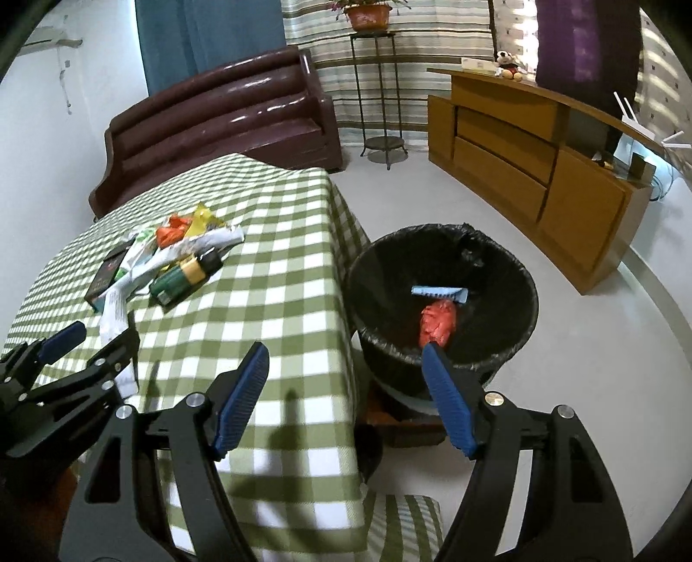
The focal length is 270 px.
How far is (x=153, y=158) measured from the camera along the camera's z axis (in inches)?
59.99

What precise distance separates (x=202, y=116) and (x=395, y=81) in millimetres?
1470

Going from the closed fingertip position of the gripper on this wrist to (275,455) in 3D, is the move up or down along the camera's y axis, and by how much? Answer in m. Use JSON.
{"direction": "down", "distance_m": 0.051}

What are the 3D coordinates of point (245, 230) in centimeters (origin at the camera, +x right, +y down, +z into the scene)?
(-9.8, -4.7, 24.3)

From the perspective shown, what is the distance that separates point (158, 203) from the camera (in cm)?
41.8

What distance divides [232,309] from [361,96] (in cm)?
202.1

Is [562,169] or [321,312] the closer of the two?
[321,312]

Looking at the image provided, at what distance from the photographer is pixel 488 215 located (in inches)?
46.73

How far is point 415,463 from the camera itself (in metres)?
0.53

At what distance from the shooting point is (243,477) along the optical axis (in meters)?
0.10

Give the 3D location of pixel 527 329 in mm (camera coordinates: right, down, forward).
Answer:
(179, 50, 217)

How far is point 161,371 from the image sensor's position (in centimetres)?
14.9

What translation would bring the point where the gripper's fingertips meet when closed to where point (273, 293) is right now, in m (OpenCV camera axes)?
(-0.053, -0.026, 0.058)

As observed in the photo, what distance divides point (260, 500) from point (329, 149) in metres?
1.77

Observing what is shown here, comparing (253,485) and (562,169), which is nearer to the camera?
(253,485)

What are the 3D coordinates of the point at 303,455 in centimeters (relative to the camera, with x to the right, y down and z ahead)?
(-2.1, 8.6, 10.8)

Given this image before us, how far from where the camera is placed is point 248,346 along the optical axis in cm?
15.7

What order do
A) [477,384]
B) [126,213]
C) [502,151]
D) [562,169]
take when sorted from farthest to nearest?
[502,151] → [562,169] → [126,213] → [477,384]

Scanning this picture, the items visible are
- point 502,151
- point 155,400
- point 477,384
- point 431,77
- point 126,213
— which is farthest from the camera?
point 431,77

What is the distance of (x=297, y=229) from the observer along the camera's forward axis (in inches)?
9.39

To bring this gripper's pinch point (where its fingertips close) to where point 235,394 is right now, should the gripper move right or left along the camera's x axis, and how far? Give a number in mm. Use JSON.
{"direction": "left", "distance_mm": 38}

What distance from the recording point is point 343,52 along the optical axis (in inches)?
59.21

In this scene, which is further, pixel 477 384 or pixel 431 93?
pixel 431 93

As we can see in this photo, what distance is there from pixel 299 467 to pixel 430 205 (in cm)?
136.6

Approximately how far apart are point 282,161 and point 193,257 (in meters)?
1.56

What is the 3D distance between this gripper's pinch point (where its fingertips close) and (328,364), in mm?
21

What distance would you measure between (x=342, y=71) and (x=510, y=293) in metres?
2.13
